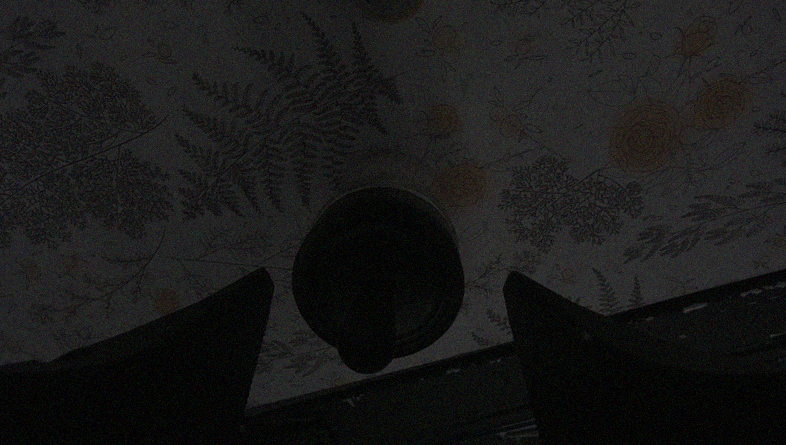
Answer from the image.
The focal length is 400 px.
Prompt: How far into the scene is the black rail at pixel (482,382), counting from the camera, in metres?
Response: 0.282

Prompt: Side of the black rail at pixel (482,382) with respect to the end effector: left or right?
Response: right

